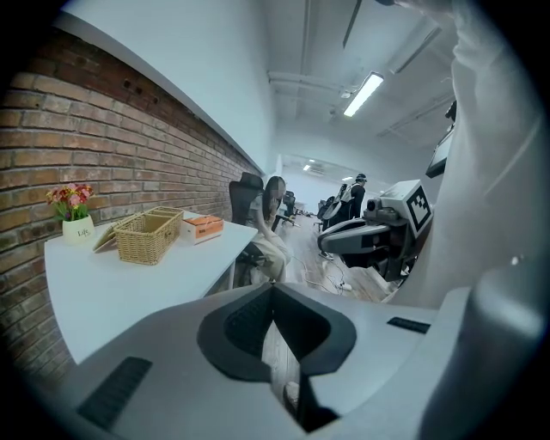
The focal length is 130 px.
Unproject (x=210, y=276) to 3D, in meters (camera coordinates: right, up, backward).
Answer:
(-0.159, -0.142, -0.297)

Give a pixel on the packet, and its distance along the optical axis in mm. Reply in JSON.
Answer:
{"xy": [204, 226], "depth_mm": 446}

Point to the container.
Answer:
(148,233)

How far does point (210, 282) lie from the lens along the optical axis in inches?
10.85

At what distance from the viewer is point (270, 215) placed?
1.28m

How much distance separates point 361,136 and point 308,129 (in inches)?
59.63

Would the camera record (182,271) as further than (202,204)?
No

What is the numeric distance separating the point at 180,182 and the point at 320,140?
3.48 meters

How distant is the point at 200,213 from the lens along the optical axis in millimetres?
1121

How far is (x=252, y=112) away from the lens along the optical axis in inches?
53.63

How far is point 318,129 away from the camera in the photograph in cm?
297.0

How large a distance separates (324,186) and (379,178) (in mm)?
2013

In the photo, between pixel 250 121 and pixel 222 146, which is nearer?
pixel 222 146

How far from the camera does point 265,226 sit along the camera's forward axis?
1.30 meters

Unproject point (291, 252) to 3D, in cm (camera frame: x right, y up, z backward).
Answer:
(34.5, -60.4, -242.1)

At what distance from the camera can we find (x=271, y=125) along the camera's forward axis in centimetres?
257.2

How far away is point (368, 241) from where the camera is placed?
0.16 metres

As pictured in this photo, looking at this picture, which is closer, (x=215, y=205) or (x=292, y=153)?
(x=215, y=205)

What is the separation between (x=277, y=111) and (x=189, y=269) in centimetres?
377.4
